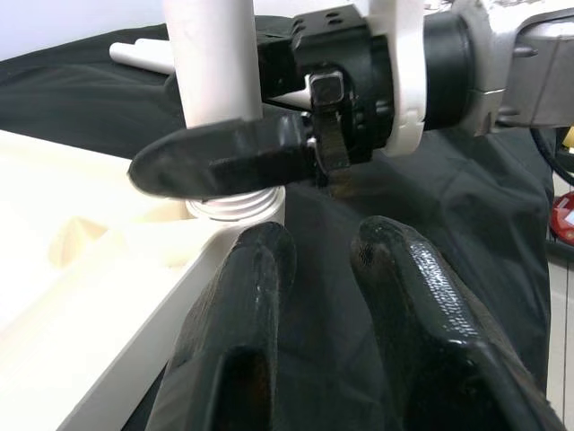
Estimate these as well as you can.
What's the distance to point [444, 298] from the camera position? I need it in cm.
6.2 cm

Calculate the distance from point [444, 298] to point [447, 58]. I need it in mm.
109 mm

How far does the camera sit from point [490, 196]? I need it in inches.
10.5 in

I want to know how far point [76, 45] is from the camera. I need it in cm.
49.8 cm

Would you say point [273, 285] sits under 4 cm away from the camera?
no

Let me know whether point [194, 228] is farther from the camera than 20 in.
no

